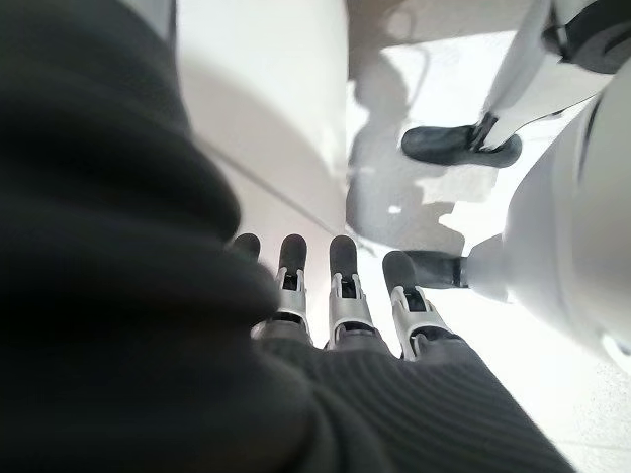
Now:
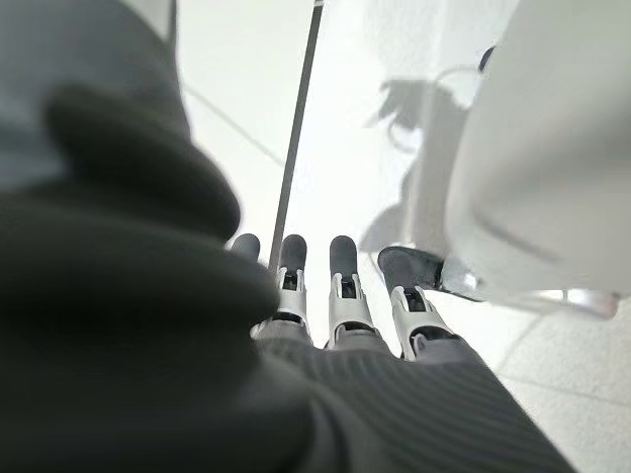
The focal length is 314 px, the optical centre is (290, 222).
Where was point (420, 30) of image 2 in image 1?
[472, 60]
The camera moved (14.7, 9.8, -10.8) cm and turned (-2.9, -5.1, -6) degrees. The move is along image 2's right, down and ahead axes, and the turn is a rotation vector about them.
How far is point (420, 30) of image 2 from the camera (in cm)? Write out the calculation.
In image 1: (472, 60)
Lens distortion: small
Without the rotation = (472, 60) rotated by (2.9, 5.1, 6) degrees = (536, 52)
Shift in x = 536 - 420 = 116 px
Pixels from centre = 536 - 290 = 246 px
Depth = (focal length * move right - pixels from centre * move ahead) / shift = (314 * 14.7 - 246 * (-10.8)) / 116 = (4615.8 - (-2656.8)) / 116 = 7272.6 / 116 = 62.7 cm
